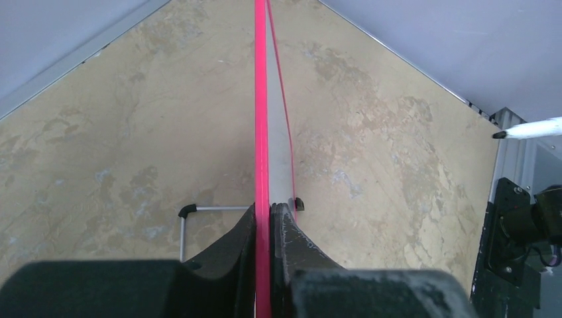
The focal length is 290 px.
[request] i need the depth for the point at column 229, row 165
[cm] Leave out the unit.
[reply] 42.4
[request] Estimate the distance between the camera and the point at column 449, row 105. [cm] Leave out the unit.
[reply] 62.1
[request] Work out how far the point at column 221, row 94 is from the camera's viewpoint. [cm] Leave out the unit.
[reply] 46.6
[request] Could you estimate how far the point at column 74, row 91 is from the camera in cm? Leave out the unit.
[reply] 40.0
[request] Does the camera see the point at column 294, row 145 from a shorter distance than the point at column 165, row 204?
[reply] No
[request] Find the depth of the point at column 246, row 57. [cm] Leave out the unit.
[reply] 51.1
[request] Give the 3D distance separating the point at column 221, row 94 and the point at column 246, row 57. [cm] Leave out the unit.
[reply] 9.6
